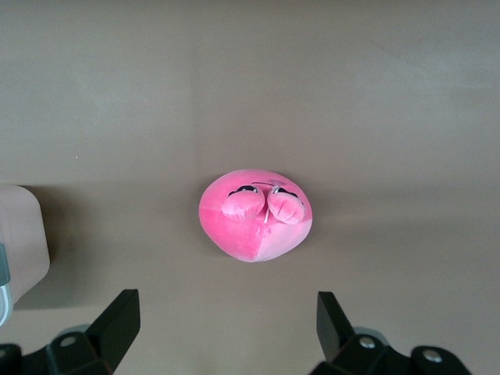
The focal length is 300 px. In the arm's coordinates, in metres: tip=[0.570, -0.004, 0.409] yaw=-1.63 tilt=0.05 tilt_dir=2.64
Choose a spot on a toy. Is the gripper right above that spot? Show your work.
Toy: at (255, 215)
Where the gripper would land: (245, 208)
Gap right in the picture: about 0.014 m
Gap up in the picture: about -0.018 m
Picture right, in the arm's axes = (cos(yaw), sin(yaw)) = (cos(-1.63), sin(-1.63)) = (-0.059, -0.998)
Picture up, in the arm's axes = (-sin(yaw), cos(yaw)) = (0.998, -0.059)
Move = gap right * picture right + gap up * picture up = 0.014 * (-0.059, -0.998) + (-0.018) * (0.998, -0.059) = (-0.019, -0.013) m
Target = tip + move = (0.570, -0.004) + (-0.019, -0.013) = (0.551, -0.017) m
Length of the move = sqrt((-0.019)^2 + (-0.013)^2) = 0.023 m
Lined up (within 0.02 m)? 0.023 >= 0.02, so no
